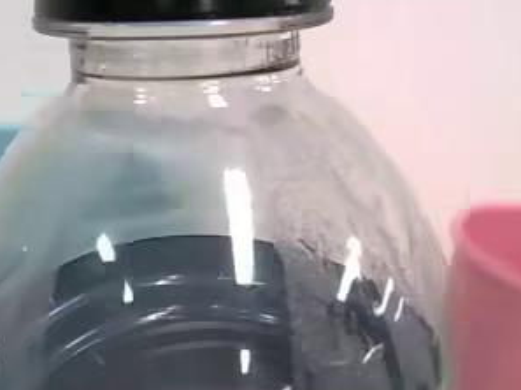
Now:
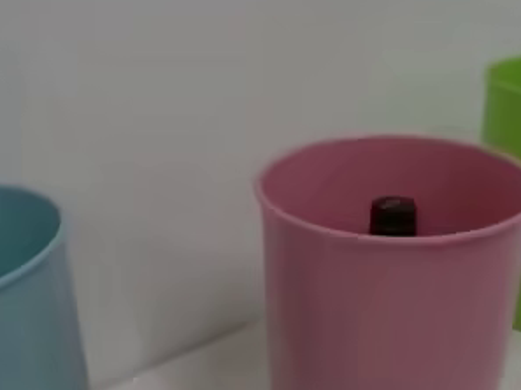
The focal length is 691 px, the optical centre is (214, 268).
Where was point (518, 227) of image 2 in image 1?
out of view
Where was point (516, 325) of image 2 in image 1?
out of view
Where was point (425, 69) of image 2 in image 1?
out of view
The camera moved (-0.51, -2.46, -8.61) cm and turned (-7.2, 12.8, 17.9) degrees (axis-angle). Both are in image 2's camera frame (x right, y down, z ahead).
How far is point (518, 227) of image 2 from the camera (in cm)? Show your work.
Match in image 1: out of view, so can't triangulate
Depth by eye ≈ 35.0 cm
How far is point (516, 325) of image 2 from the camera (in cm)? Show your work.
Match in image 1: out of view, so can't triangulate
Depth by eye ≈ 64.3 cm
